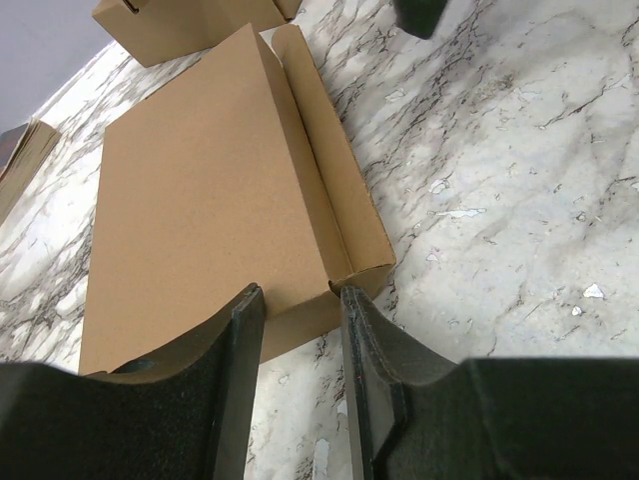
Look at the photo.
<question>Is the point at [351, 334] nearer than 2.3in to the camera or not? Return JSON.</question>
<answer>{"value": false}</answer>
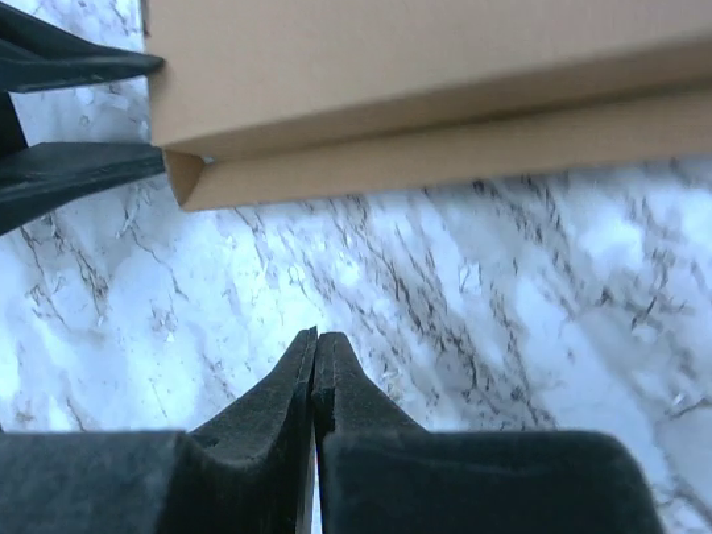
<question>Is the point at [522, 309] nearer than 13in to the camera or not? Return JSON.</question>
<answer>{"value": true}</answer>
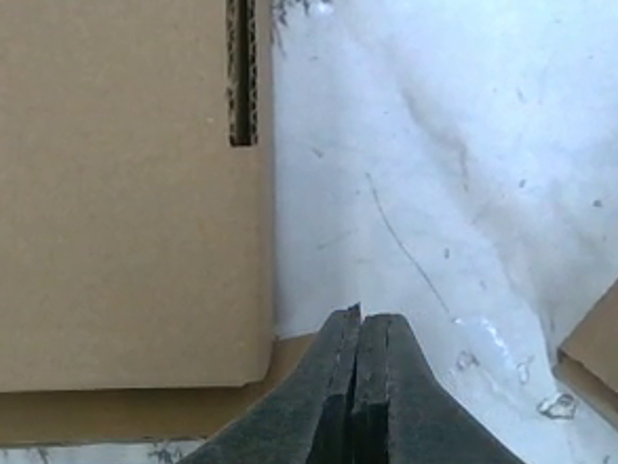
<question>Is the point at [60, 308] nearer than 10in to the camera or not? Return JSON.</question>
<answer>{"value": true}</answer>
